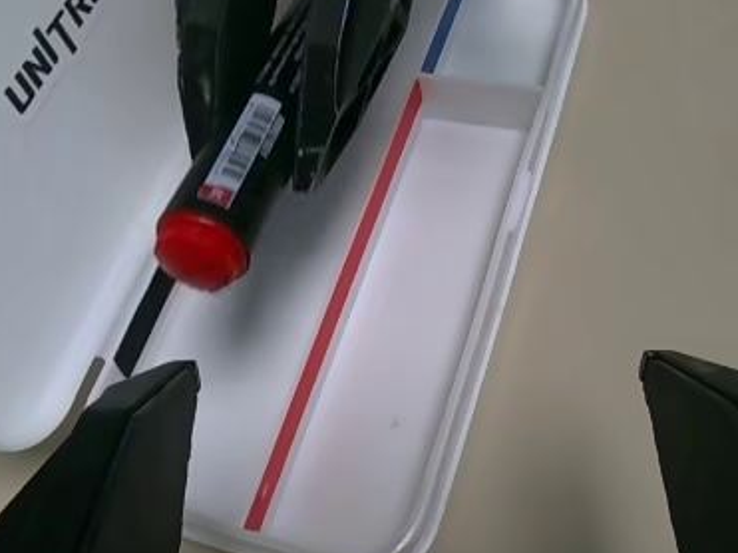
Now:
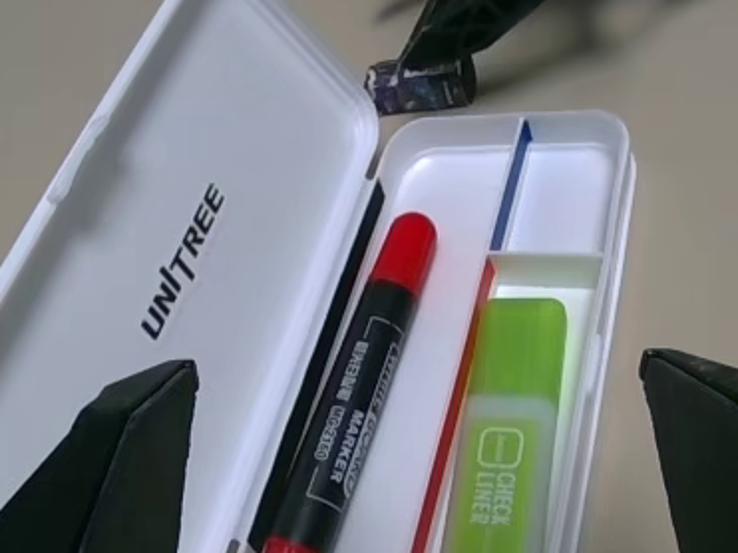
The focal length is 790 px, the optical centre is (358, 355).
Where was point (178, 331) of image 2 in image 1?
[51, 108]
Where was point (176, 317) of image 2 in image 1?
[50, 92]
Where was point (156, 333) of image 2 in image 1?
[23, 105]
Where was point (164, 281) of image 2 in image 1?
[37, 46]
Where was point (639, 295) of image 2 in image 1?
[575, 139]
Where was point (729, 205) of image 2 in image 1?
[679, 56]
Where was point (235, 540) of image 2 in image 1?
[100, 357]
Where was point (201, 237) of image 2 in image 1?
[89, 5]
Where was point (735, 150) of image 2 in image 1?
[692, 0]
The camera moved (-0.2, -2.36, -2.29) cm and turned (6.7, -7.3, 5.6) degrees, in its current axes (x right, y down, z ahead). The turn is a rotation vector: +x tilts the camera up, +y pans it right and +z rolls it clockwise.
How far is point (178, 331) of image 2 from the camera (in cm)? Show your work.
In image 1: (51, 108)
Lens distortion: small
Corrected for the turn = (51, 108) rotated by (-6.7, 7.3, -5.6) degrees = (152, 238)
Disparity in y = 238 - 331 = -93 px
Pixels from centre = 238 - 355 = -117 px
Depth = (focal length · move down - pixels from centre · move ahead) / disparity = (790 · (-2.36) - (-117) · (-2.29)) / (-93) = (-1864.4 - 267.93) / (-93) = -2132.33 / (-93) = 22.9 cm
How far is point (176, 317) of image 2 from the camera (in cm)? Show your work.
In image 1: (50, 92)
Lens distortion: small
Corrected for the turn = (50, 92) rotated by (-6.7, 7.3, -5.6) degrees = (150, 224)
Disparity in y = 224 - 317 = -93 px
Pixels from centre = 224 - 355 = -131 px
Depth = (focal length · move down - pixels from centre · move ahead) / disparity = (790 · (-2.36) - (-131) · (-2.29)) / (-93) = (-1864.4 - 299.99) / (-93) = -2164.39 / (-93) = 23.3 cm
